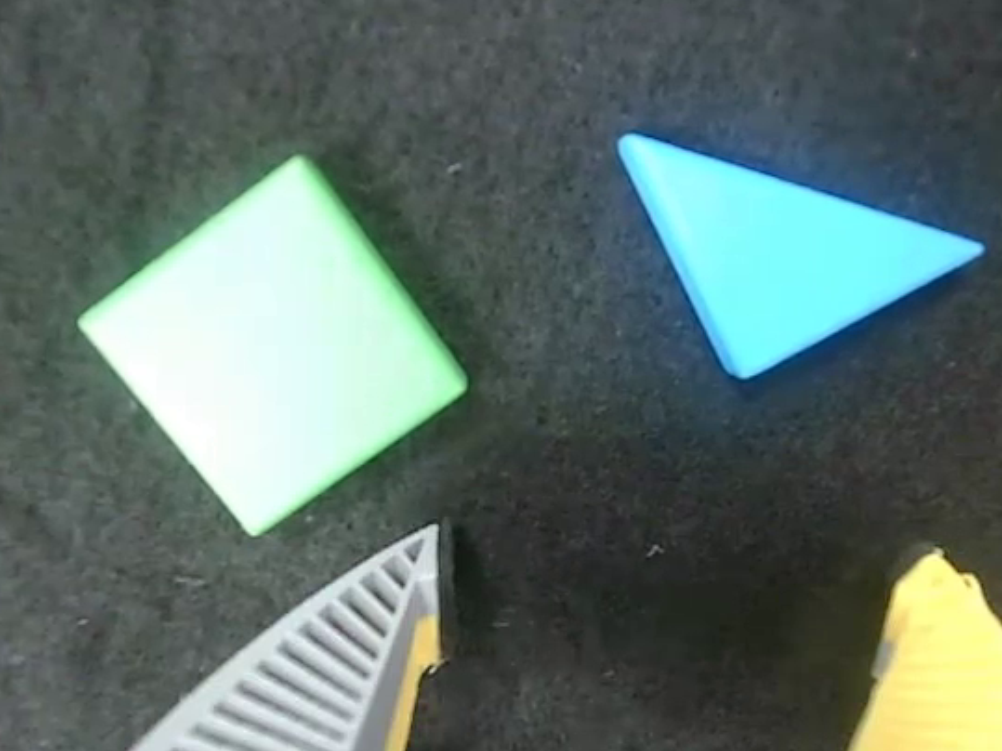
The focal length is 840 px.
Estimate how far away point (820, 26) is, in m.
0.108
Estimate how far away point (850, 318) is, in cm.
10.8
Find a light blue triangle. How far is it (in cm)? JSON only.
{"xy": [781, 250], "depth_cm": 10.5}
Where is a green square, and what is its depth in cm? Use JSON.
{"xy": [268, 341], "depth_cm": 10.6}
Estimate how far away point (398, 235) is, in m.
0.113
